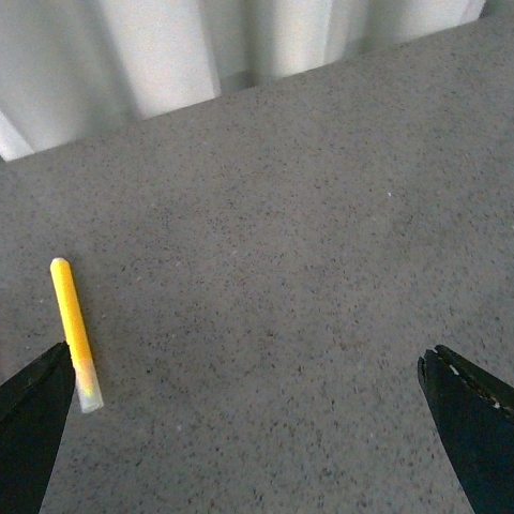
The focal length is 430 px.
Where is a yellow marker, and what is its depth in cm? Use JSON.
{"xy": [67, 299], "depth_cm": 34.9}
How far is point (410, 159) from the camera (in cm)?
38.8
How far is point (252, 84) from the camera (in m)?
0.511
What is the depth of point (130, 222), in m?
0.411
